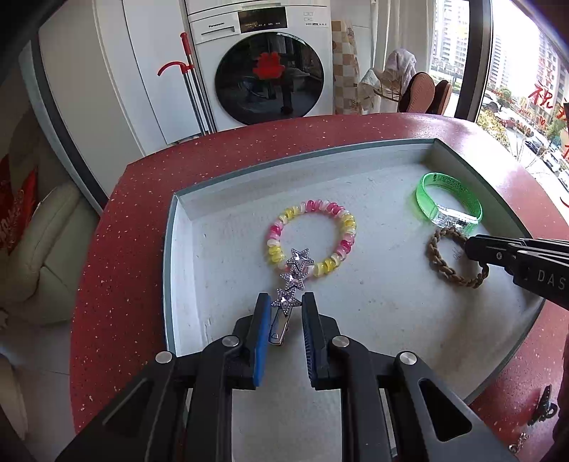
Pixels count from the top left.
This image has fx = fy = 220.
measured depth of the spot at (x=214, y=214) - 18.7 cm
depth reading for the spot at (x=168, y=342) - 9.4 cm
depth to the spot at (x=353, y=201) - 18.2 cm
